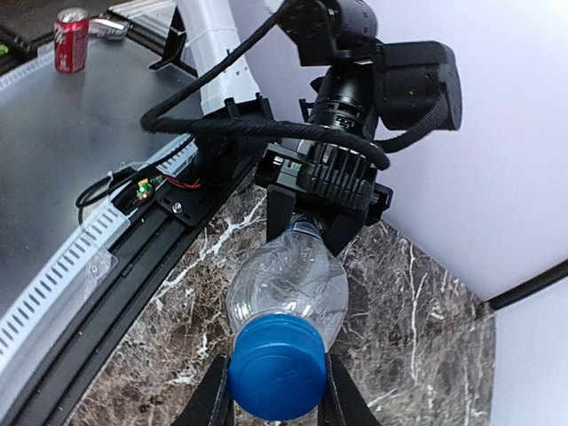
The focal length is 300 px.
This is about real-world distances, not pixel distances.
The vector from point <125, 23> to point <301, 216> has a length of 675mm.
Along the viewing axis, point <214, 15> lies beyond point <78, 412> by 82mm.
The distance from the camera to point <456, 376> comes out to 459mm.
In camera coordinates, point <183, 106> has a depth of 513mm.
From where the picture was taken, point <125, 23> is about 554mm away.
